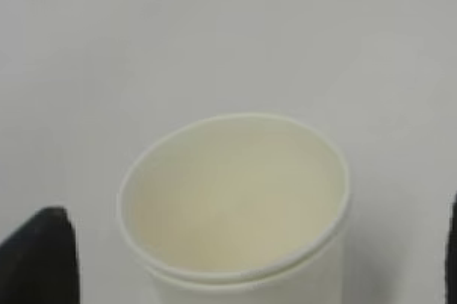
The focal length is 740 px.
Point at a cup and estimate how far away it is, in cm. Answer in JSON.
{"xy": [232, 207], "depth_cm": 26.9}
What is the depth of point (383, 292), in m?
0.302
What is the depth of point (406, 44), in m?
0.448
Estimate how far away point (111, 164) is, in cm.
38.9
